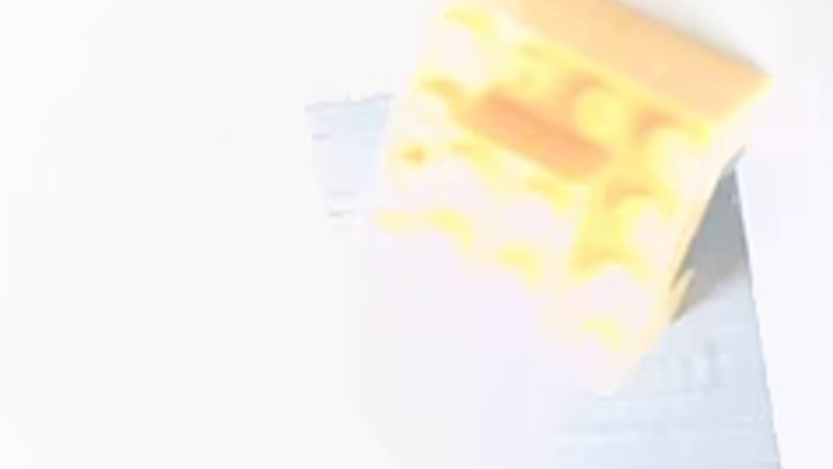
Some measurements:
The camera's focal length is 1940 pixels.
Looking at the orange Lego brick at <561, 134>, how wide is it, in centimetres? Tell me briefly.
Best guess: 3.2 cm.
